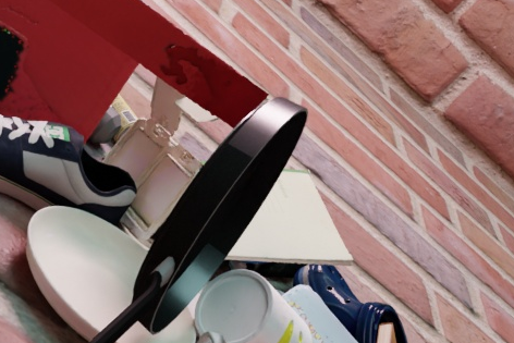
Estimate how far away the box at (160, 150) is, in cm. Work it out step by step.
Endpoints: (228, 66), (121, 226)
Physical size: about 19.1 cm
Apparent size = sqrt((228 - 121)^2 + (226 - 66)^2) = 192 px
Focal length: about 1000 px
Distance = focal length * physical size / apparent size = 1000 * 19.1 / 192 = 99.5 cm
